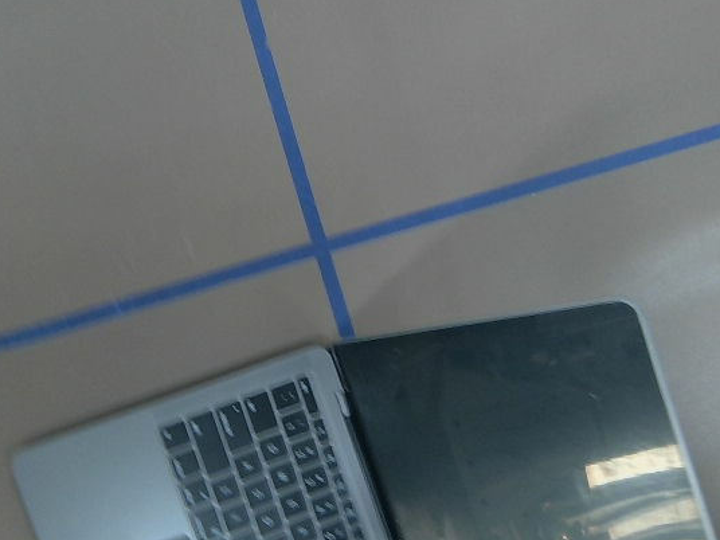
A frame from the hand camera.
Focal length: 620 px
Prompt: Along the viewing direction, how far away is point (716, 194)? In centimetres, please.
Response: 43.4 cm

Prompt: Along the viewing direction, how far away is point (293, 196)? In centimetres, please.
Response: 40.9 cm

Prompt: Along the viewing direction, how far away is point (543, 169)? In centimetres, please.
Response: 42.3 cm

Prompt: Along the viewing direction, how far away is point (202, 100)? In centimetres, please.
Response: 40.3 cm

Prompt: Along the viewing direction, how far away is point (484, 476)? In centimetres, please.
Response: 35.0 cm

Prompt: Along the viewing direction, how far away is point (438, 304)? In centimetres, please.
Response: 41.9 cm

